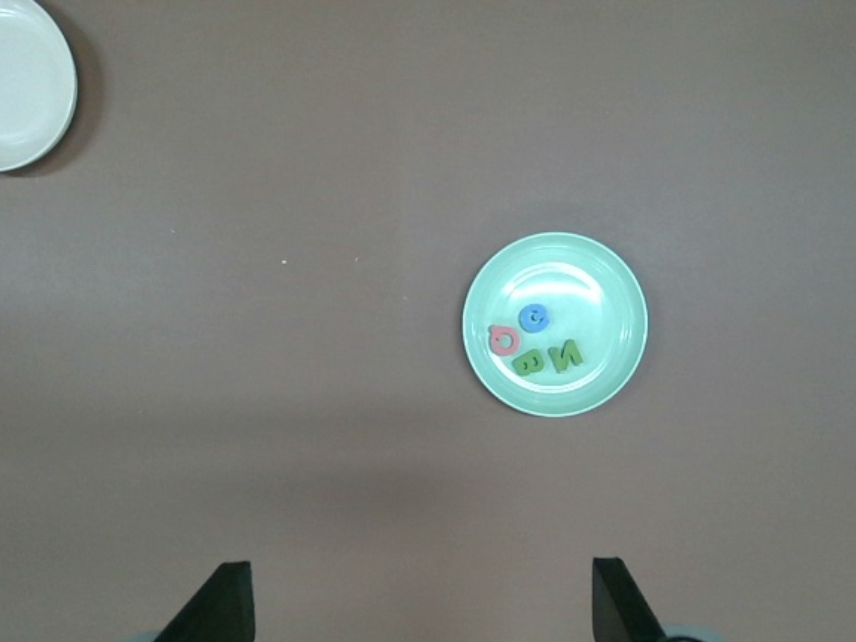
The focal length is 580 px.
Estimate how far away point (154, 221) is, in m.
0.654
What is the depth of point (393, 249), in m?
0.643
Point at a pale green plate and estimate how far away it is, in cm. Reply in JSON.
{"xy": [554, 309], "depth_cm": 63.6}
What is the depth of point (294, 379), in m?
0.660
